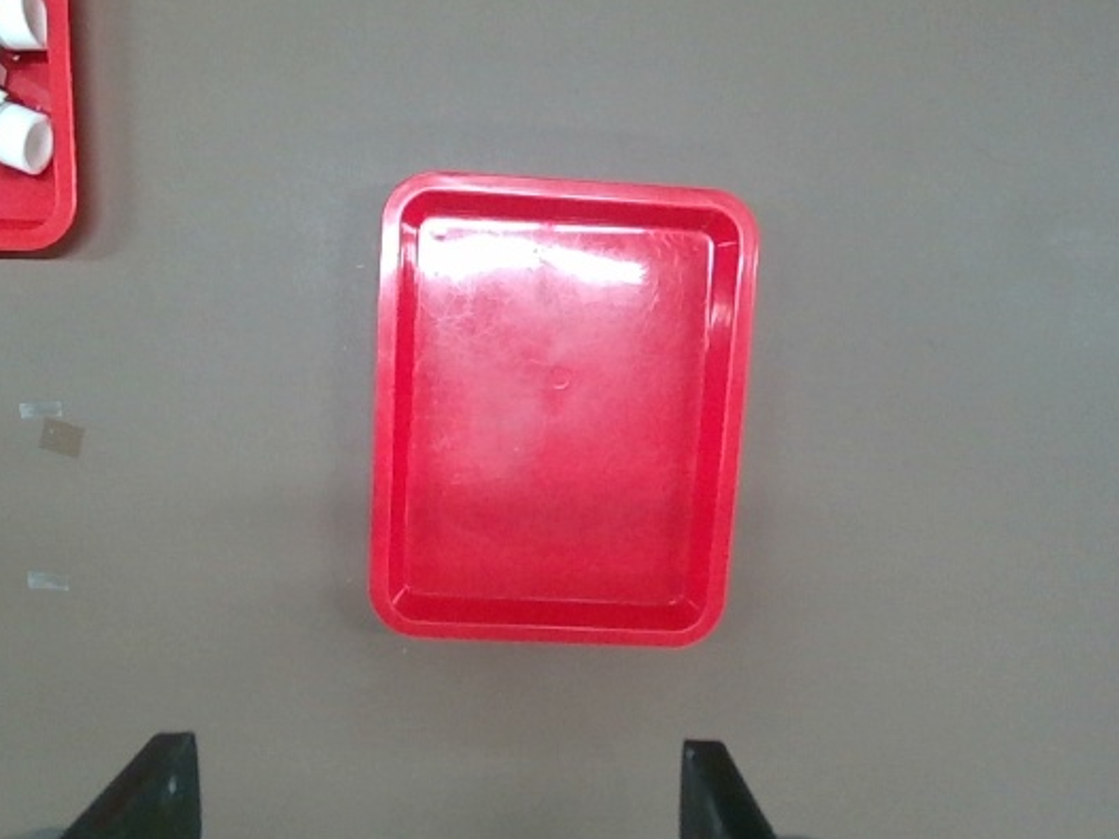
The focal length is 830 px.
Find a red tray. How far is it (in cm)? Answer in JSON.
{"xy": [565, 321], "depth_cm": 60.7}
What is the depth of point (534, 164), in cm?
59.2
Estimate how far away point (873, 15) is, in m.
0.583
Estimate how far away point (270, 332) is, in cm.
60.5
